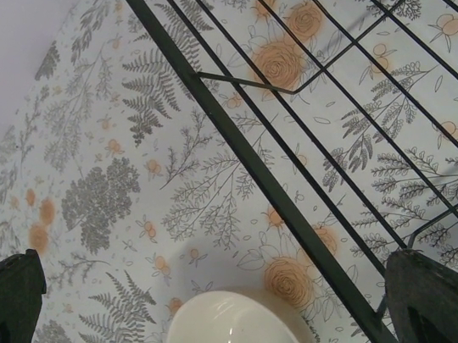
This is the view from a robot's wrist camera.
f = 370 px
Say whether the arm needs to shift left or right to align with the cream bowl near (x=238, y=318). right
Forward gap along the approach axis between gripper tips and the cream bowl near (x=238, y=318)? 5.3 in
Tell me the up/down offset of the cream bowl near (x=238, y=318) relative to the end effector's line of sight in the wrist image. down: 7.2 in
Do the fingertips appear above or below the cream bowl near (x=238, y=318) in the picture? above
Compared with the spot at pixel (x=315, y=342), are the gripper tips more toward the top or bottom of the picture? top
